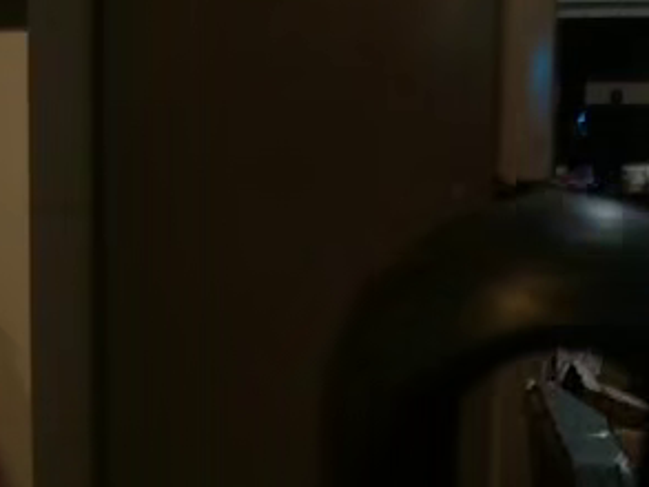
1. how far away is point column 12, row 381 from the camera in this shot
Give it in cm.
102.5 cm
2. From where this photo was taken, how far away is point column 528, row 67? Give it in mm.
942 mm
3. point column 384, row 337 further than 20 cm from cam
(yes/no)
No
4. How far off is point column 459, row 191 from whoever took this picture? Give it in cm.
97.2 cm
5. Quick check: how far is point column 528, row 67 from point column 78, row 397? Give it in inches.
25.9 in
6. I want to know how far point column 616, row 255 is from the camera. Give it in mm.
60 mm
